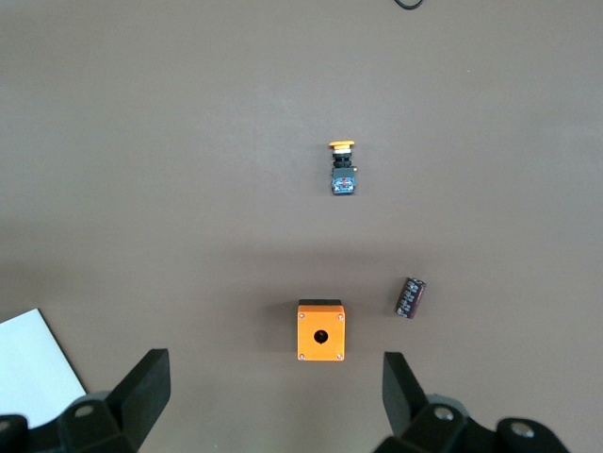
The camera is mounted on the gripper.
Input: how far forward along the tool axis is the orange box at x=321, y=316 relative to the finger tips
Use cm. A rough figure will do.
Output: In the pointing direction, the distance still to close between the jaws and the orange box at x=321, y=316 is 38 centimetres.
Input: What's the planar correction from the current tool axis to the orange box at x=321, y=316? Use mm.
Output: To line the gripper up with the orange box at x=321, y=316 in its own frame, it should move 41 millimetres right and 119 millimetres down.
